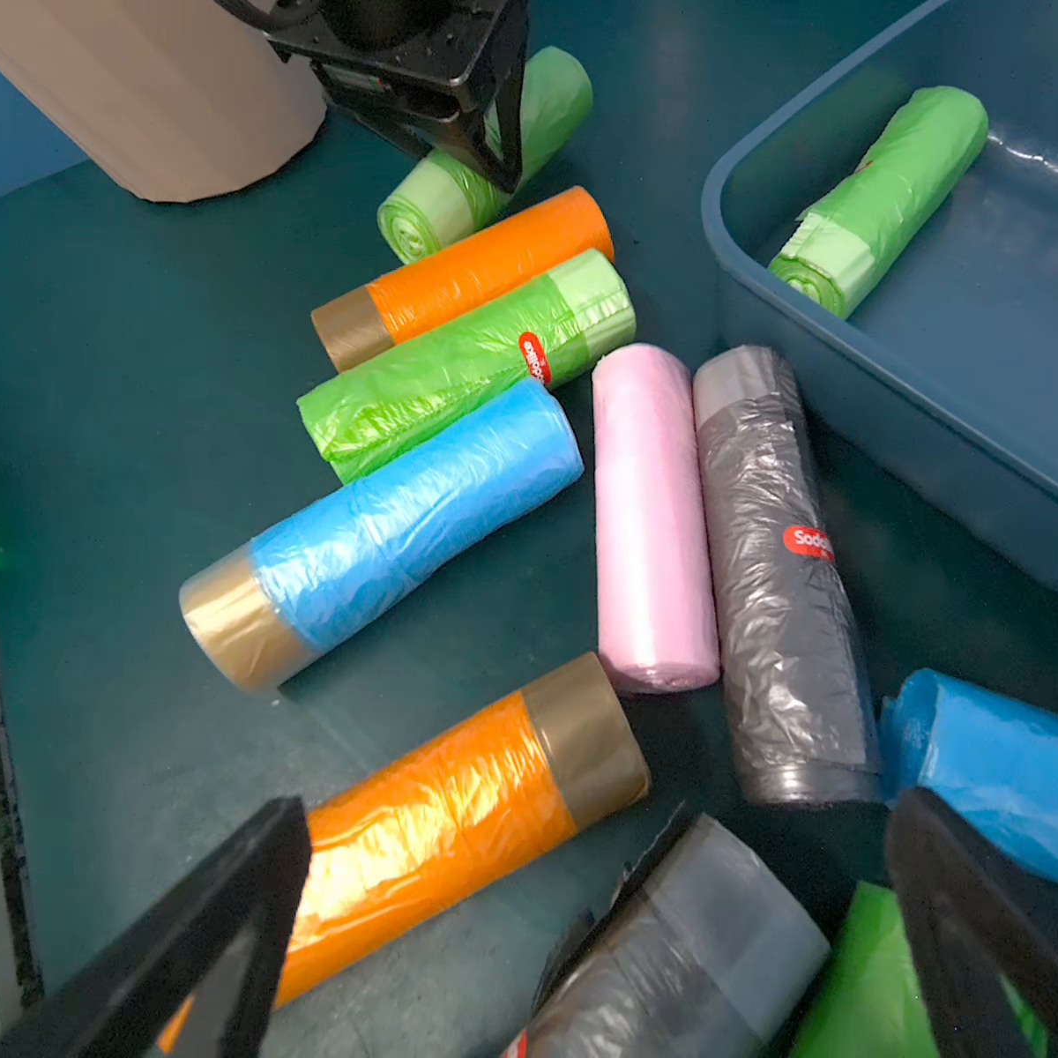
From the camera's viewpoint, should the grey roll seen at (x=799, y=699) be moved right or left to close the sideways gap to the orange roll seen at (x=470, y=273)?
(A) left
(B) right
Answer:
(A) left
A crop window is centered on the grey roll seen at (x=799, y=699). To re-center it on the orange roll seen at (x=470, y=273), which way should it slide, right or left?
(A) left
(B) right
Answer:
(A) left
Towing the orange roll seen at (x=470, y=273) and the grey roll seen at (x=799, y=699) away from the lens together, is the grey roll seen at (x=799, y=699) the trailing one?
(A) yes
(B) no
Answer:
(A) yes
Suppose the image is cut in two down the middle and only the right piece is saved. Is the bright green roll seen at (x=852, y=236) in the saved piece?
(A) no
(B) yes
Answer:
(B) yes
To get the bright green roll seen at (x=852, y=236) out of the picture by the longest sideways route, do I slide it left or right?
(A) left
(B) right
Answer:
(A) left
